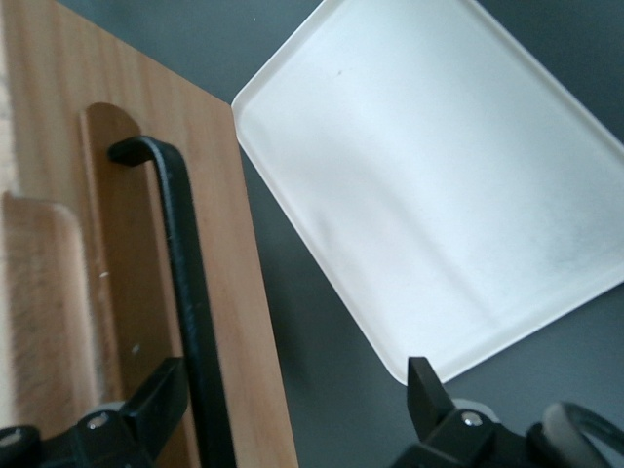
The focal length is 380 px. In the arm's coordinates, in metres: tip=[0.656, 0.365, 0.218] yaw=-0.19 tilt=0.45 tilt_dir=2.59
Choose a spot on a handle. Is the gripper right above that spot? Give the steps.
Handle: at (186, 293)
Where the gripper would land: (405, 293)
Offset right in the picture ≈ -0.030 m
Offset up in the picture ≈ 0.031 m
Picture right, in the arm's axes = (cos(yaw), sin(yaw)) = (cos(-0.19), sin(-0.19)) = (0.982, -0.189)
Picture up, in the arm's axes = (-sin(yaw), cos(yaw)) = (0.189, 0.982)
Move = offset right * picture right + offset up * picture up = -0.030 * (0.982, -0.189) + 0.031 * (0.189, 0.982) = (-0.024, 0.036) m
New position = tip + move = (0.656, 0.365) + (-0.024, 0.036) = (0.632, 0.401) m
Distance to move = sqrt((-0.024)^2 + 0.036^2) = 0.043 m
Lined up (within 0.02 m)? 0.043 >= 0.02, so no
